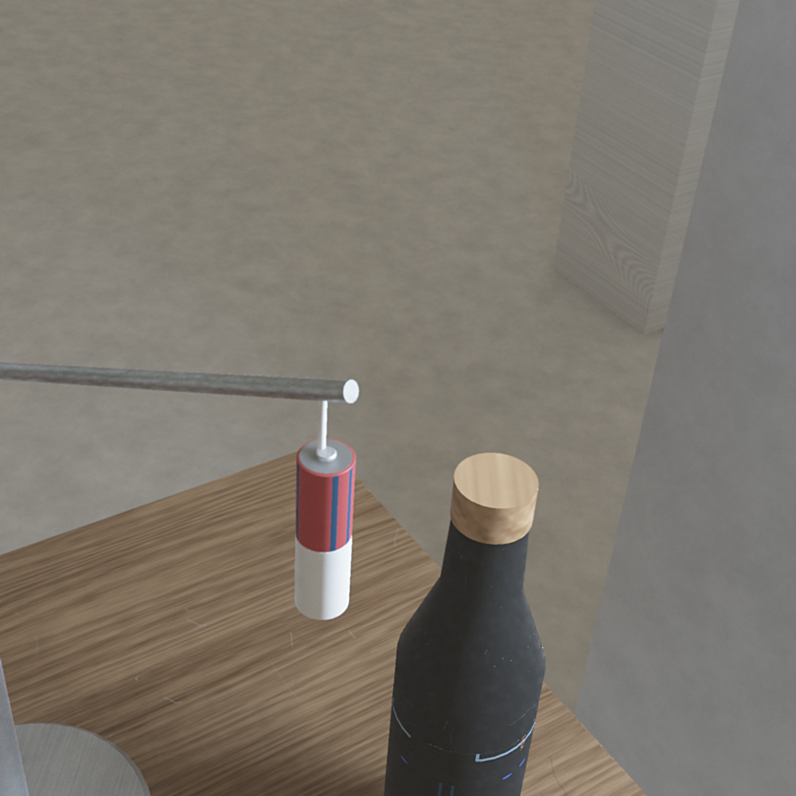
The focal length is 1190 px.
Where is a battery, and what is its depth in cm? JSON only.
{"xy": [323, 528], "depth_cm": 29.2}
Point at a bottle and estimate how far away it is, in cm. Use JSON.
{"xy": [471, 648], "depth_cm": 44.6}
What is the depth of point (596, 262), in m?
2.567
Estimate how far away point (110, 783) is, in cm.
56.4
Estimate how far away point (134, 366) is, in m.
2.313
